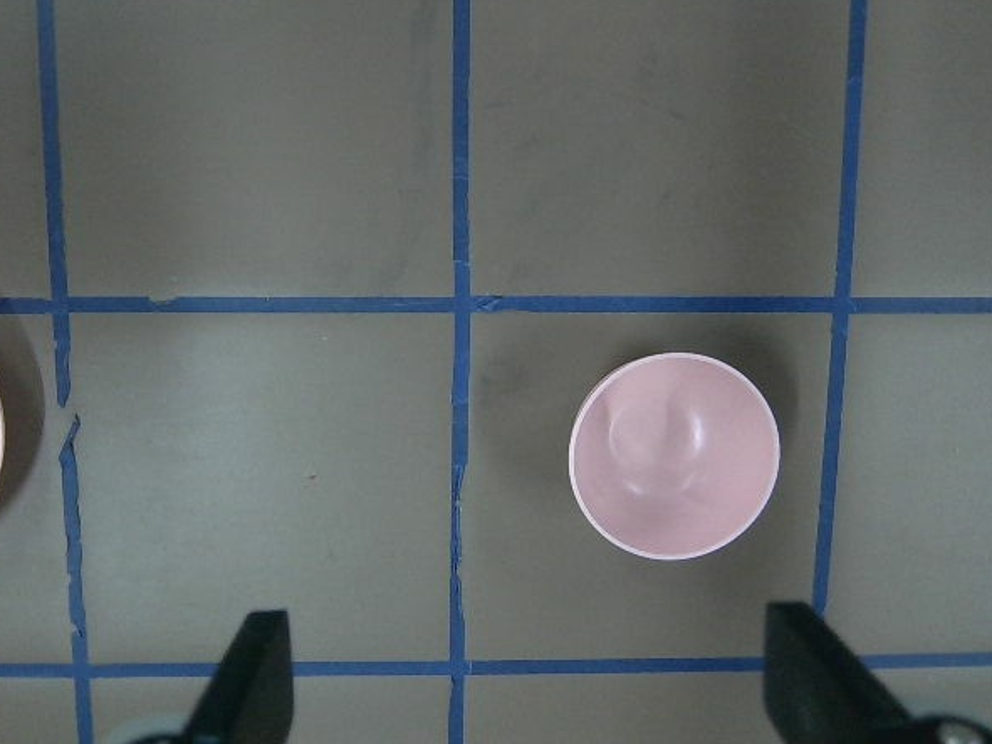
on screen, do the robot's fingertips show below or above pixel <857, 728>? above
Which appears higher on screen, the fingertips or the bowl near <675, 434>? the bowl near <675, 434>
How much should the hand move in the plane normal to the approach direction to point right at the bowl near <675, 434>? right by 118 millimetres; down by 34 millimetres
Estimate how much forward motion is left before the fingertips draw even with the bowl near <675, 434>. 330 millimetres
